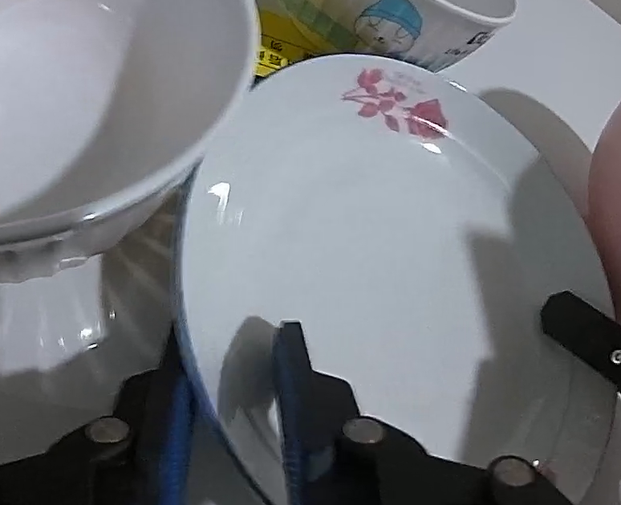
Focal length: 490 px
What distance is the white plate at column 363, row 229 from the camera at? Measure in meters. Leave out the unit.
0.166
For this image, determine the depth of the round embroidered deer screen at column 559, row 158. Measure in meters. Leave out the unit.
Not in this picture.
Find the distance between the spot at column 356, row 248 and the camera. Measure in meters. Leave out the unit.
0.162
